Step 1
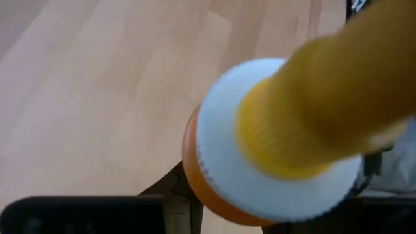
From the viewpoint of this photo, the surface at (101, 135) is 0.239 meters away.
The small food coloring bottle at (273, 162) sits 0.047 meters from the camera.
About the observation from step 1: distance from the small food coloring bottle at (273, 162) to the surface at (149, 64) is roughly 0.268 meters
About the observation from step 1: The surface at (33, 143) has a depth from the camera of 0.216 meters.
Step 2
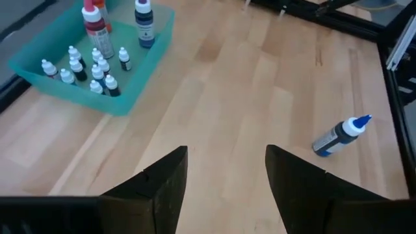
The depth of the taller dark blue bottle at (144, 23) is 0.415 meters.
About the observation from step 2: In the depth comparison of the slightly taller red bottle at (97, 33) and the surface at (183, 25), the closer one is the slightly taller red bottle at (97, 33).
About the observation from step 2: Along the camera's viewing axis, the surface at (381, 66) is 0.569 meters out.
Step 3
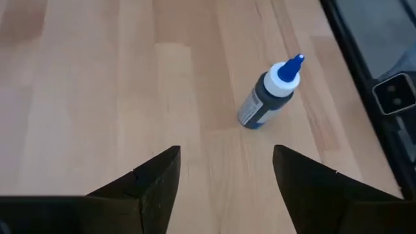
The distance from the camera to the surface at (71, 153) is 0.223 meters.
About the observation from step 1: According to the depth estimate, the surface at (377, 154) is 0.306 meters from the camera.
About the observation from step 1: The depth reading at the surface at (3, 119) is 0.214 meters.
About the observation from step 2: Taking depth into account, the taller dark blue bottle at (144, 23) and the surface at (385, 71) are 0.625 meters apart.
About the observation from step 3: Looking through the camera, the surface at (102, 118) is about 0.242 meters away.
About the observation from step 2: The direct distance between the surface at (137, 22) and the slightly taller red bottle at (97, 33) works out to 0.080 meters.
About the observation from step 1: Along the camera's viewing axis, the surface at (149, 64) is 0.283 meters out.
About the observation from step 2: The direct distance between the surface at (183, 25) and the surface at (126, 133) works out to 0.322 meters.
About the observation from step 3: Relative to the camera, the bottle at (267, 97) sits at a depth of 0.192 meters.
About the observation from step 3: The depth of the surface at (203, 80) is 0.279 meters.
